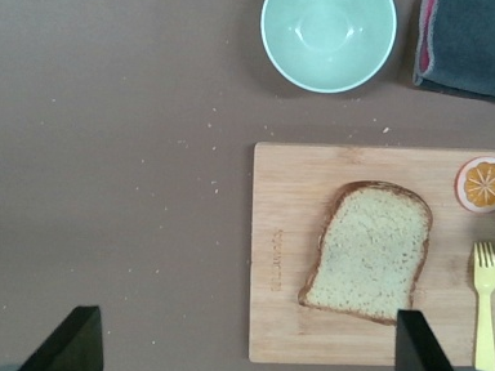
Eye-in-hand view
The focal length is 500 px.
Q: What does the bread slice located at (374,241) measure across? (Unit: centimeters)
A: approximately 10.9 cm
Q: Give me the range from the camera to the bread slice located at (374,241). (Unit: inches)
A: approximately 19.8 in
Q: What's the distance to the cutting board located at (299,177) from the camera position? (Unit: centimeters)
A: approximately 50.2 cm
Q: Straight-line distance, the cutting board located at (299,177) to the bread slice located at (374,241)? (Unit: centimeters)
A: approximately 9.9 cm
